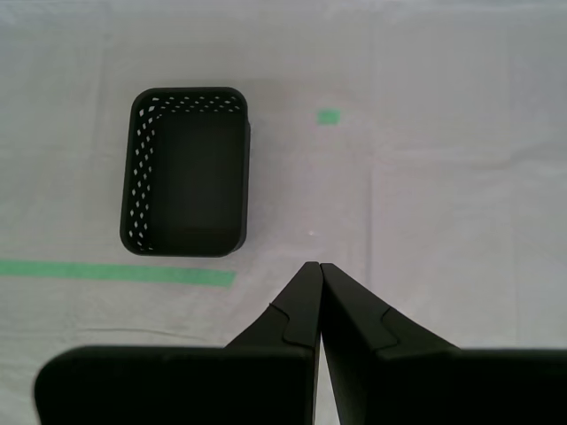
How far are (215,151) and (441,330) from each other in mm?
346

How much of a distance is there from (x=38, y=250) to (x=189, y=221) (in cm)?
20.1

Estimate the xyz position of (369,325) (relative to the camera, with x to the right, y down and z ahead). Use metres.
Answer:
(0.015, 0.021, 0.066)

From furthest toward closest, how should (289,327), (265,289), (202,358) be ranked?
(265,289) > (289,327) > (202,358)

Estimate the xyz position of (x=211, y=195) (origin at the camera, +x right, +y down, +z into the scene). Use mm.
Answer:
(-97, -23, 431)

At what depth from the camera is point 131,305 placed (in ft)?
1.380

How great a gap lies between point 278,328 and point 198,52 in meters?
0.477

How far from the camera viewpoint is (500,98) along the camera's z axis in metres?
0.425

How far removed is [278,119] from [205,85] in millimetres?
109

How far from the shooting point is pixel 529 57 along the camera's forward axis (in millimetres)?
429

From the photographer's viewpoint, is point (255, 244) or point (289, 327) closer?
point (289, 327)

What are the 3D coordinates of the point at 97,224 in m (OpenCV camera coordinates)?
(-0.245, 0.014, 0.438)

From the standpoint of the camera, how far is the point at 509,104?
0.424m

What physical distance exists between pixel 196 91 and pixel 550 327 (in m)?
0.486

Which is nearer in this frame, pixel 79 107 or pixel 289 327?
pixel 289 327

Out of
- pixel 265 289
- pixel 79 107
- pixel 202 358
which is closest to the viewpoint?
pixel 202 358

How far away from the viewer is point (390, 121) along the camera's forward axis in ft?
1.413

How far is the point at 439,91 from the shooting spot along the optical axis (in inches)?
16.99

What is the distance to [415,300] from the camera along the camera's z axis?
1.313 feet

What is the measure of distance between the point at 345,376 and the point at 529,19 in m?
0.542

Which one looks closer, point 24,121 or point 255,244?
point 255,244

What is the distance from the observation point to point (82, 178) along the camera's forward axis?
447 mm

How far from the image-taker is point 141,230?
0.411 meters
